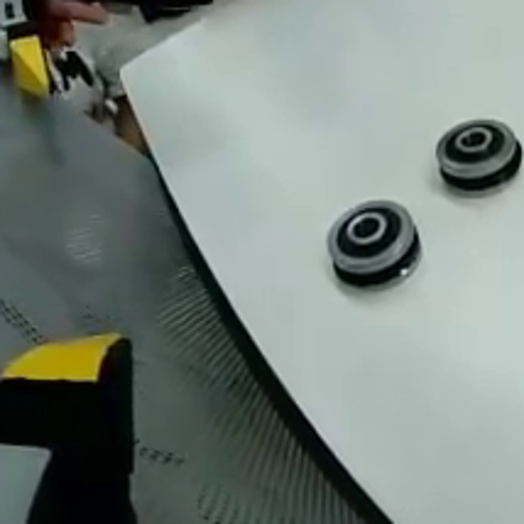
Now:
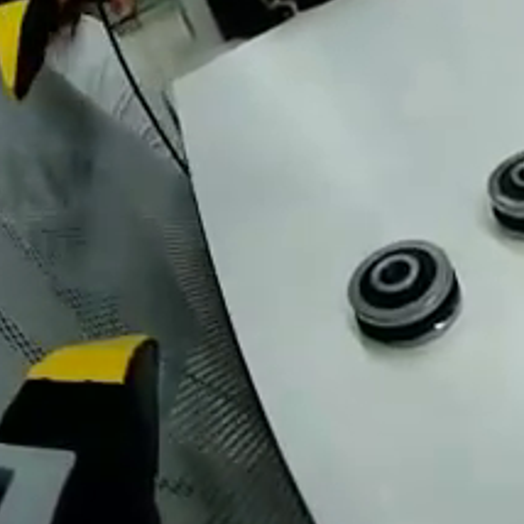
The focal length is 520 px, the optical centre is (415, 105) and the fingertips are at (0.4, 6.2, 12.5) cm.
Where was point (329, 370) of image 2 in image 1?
[315, 314]
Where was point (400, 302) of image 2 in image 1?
[371, 252]
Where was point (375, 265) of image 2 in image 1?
[350, 221]
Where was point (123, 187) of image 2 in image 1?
[94, 182]
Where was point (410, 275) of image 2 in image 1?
[379, 230]
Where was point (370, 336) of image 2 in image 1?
[347, 281]
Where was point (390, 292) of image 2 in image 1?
[363, 244]
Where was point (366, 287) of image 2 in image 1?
[342, 240]
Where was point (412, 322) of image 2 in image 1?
[381, 269]
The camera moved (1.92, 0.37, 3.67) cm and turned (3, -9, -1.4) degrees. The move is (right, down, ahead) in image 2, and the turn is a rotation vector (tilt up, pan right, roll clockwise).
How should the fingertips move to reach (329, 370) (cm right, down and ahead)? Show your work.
Match in image 1: (315, 314)
Lens distortion: noticeable, but triangulation still works here
With the camera's turn undone = (315, 314) rotated by (-3, 9, 1.4) degrees = (391, 341)
Shift in x = 391 - 329 = 62 px
Pixels from centre = 391 - 415 = -24 px
Depth = (focal length * move right - pixels from centre * move ahead) / shift = (520 * 1.92 - (-24) * 3.67) / 62 = (998.4 - (-88.08)) / 62 = 1086.48 / 62 = 17.5 cm
Right of the camera ≈ -3.2 cm
Down from the camera ≈ 9.9 cm
From the fingertips = (right, down, depth) - fingertips = (-3.2, 9.9, 17.5) - (0.4, 6.2, 12.5) = (-3.6, 3.7, 5.0) cm
Is that point where the fingertips would close? no
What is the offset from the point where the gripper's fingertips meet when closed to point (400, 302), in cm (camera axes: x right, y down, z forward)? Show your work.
Match in image 1: (371, 252)
Lens distortion: small
With the camera's turn undone = (371, 252) rotated by (-3, 9, 1.4) degrees = (449, 282)
Shift in x = 449 - 400 = 49 px
Pixels from centre = 449 - 415 = 34 px
Depth = (focal length * move right - pixels from centre * move ahead) / shift = (520 * 1.92 - 34 * 3.67) / 49 = (998.4 - 124.78) / 49 = 873.62 / 49 = 17.8 cm
Right of the camera ≈ -0.5 cm
Down from the camera ≈ 7.1 cm
From the fingertips = (right, down, depth) - fingertips = (-0.5, 7.1, 17.8) - (0.4, 6.2, 12.5) = (-0.9, 0.9, 5.3) cm
Is that point where the fingertips would close? no
